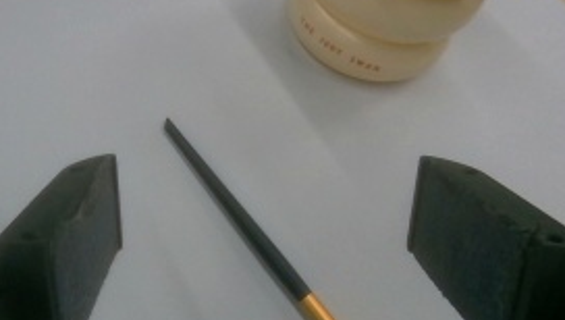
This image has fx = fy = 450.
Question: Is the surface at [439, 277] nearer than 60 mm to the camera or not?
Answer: no

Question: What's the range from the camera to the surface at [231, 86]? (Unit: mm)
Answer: 250 mm

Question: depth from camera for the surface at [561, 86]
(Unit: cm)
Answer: 32.8 cm

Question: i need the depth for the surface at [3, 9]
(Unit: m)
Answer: 0.232 m

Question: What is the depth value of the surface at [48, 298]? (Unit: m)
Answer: 0.064 m

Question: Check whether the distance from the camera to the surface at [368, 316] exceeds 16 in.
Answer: no

